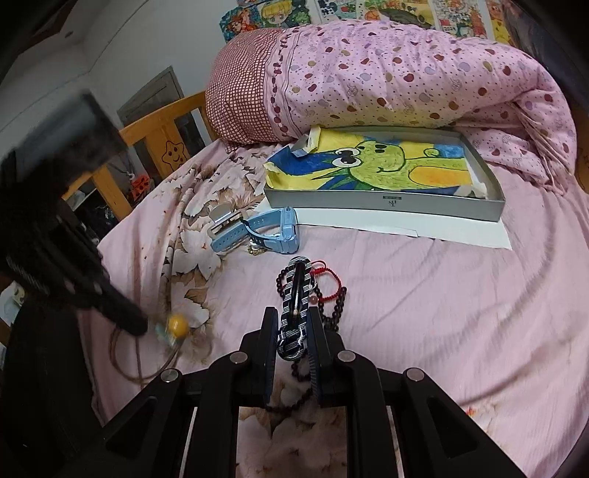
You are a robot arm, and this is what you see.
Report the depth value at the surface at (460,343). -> 5.4 in
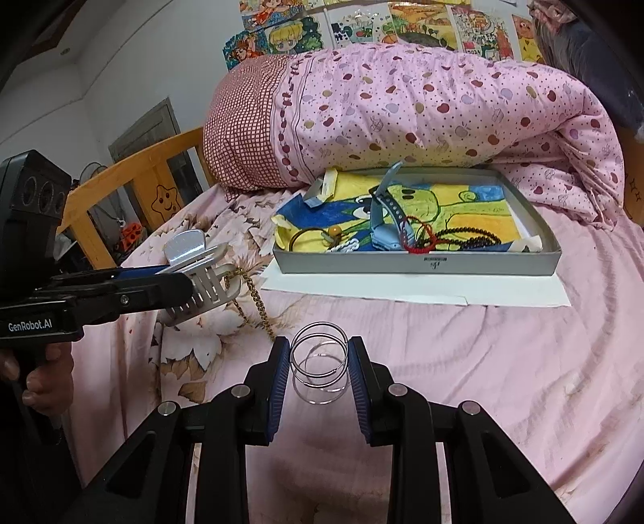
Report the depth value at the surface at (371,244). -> 12.0 in
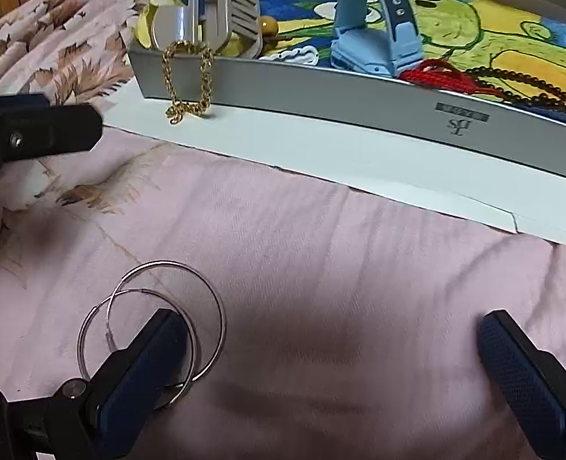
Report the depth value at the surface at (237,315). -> 4.5 in
